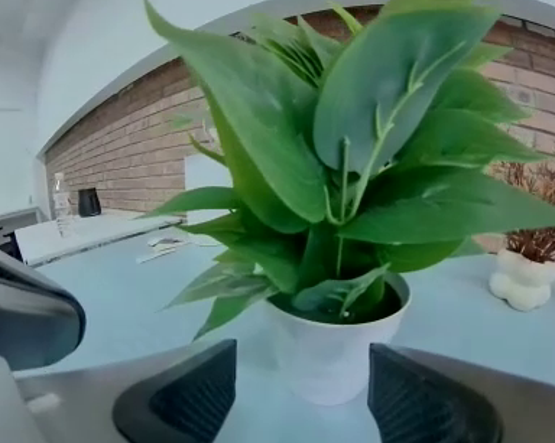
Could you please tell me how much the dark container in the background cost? I'm sorry, but I can't tell its price from the photo.
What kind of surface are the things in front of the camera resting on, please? They are resting on a smooth, pale blue surface.
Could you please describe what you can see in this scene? A leafy green plant in a white pot stands in front of the dark, ridged fingers of a gripper. To the right is a second white pot with reddish-brown twiggy foliage, and a dark container sits in the background on the left. A brick wall curves across the background because of the wide-angle view.
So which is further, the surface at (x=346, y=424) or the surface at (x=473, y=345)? The surface at (x=473, y=345).
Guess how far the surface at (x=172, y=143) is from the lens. 85.5 cm.
